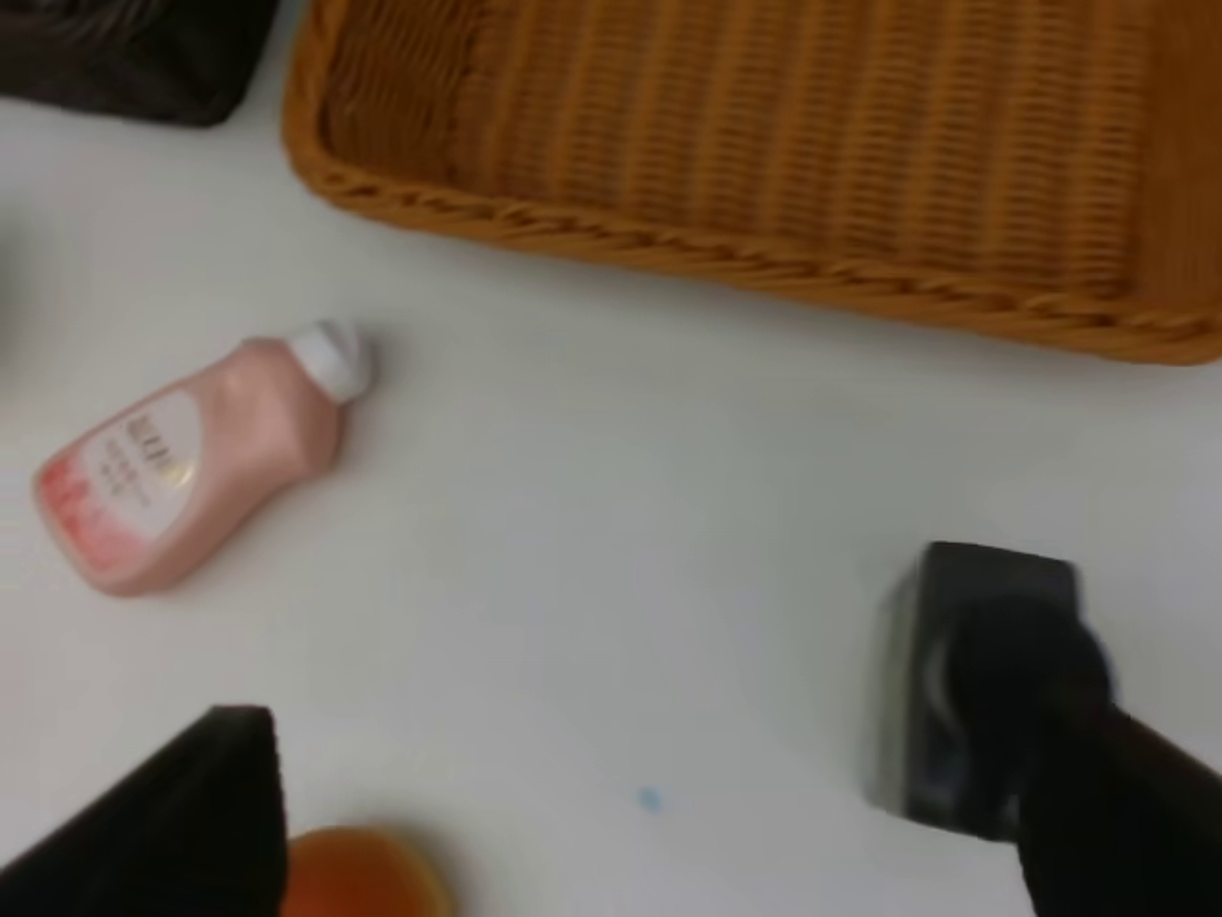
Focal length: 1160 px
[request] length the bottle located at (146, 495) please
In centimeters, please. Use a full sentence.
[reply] Lengthwise, the bottle located at (146, 495) comes in at around 11.5 cm.
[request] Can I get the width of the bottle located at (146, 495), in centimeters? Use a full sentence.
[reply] The real width of the bottle located at (146, 495) is roughly 5.0 cm.
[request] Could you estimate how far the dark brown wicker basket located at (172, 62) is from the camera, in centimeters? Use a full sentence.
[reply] From where the picture was taken, the dark brown wicker basket located at (172, 62) is about 38.7 cm away.
